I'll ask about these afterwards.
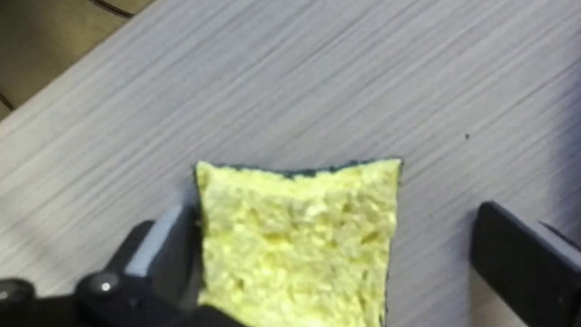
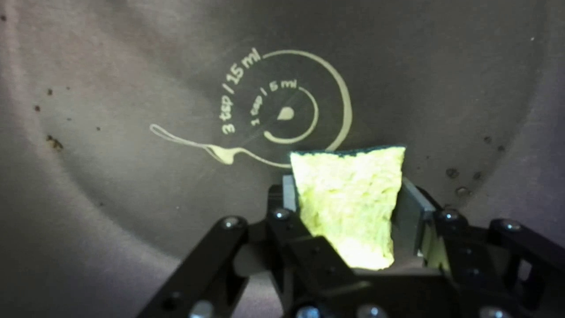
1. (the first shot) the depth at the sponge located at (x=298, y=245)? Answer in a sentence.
Relative to the camera, the sponge located at (x=298, y=245) sits at a depth of 0.144 m.
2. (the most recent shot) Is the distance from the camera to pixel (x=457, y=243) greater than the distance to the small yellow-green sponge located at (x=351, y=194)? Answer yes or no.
no
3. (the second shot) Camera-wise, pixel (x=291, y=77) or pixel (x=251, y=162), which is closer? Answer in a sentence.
Of pixel (x=291, y=77) and pixel (x=251, y=162), the camera is closer to pixel (x=291, y=77).
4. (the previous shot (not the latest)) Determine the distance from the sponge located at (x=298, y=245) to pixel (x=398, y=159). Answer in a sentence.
The Euclidean distance from the sponge located at (x=298, y=245) to pixel (x=398, y=159) measures 0.036 m.
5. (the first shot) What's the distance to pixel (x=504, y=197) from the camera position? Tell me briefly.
Measured from the camera, pixel (x=504, y=197) is 0.163 m away.
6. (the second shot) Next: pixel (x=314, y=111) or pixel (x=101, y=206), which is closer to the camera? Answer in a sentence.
In the depth comparison of pixel (x=314, y=111) and pixel (x=101, y=206), the closer one is pixel (x=314, y=111).
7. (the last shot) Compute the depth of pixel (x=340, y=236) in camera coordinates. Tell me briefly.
The scene depth at pixel (x=340, y=236) is 0.152 m.
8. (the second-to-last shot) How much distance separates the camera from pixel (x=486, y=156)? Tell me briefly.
The range from the camera to pixel (x=486, y=156) is 0.159 m.
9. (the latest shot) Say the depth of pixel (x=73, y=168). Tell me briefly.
The camera is separated from pixel (x=73, y=168) by 0.163 m.
